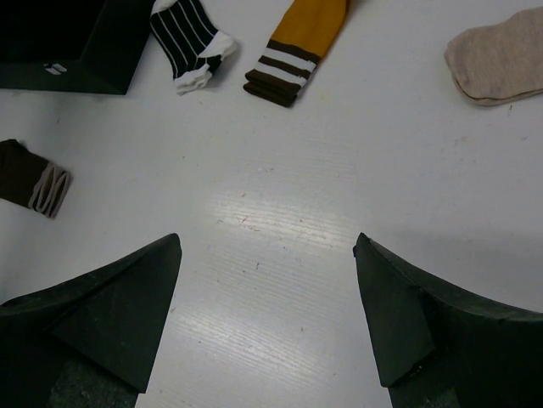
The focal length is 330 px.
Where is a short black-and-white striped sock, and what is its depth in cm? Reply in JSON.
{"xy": [195, 47], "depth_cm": 45.0}
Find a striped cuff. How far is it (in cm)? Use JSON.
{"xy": [285, 67], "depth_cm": 38.3}
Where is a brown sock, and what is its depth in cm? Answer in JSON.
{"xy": [495, 61], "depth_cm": 29.6}
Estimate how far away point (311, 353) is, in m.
0.29
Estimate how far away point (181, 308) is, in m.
0.36
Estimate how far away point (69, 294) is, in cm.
8.1
